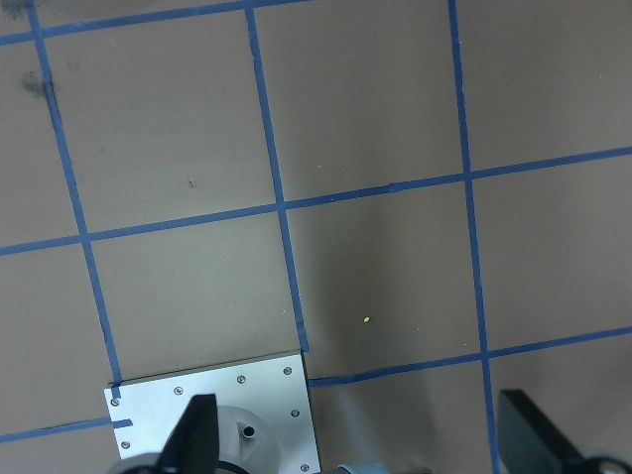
What is the distance between the camera and the spot at pixel (370, 18) in metres?
The image puts the spot at pixel (370, 18) at a depth of 0.539 m.
Tell me the distance from the camera to the spot at pixel (222, 316). Measure in metres.
The camera sees the spot at pixel (222, 316) at a depth of 0.586 m.
the depth at the spot at pixel (307, 255) in metres?
By my estimate, the spot at pixel (307, 255) is 0.581 m from the camera.
Need depth of the spot at pixel (390, 171) from the camera. Measure in metres.
Relative to the camera, the spot at pixel (390, 171) sits at a depth of 0.571 m.
